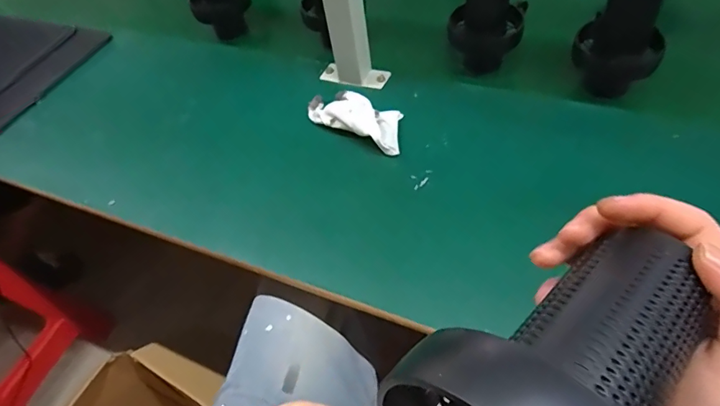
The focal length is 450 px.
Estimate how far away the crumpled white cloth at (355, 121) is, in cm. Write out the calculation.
Endpoints: (308, 104), (398, 145)
Physical size ~ 12.8 cm
Size in pixels = sqrt((398 - 308)**2 + (145 - 104)**2) = 99 px
Distance from the camera = focal length * physical size / size in pixels = 450 * 12.8 / 99 = 58.2 cm
